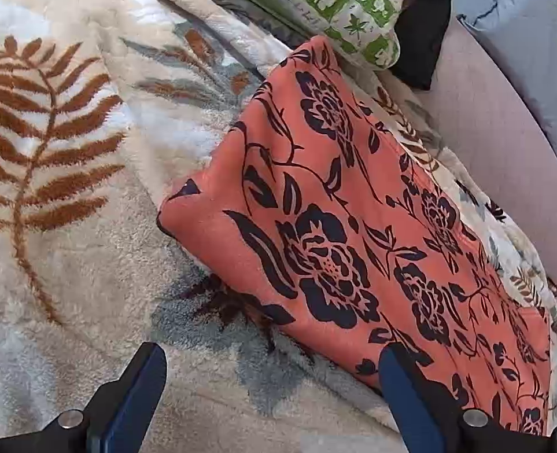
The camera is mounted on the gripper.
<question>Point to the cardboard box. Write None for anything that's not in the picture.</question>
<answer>None</answer>
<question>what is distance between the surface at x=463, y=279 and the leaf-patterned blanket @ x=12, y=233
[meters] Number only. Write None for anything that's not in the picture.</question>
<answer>0.34</answer>
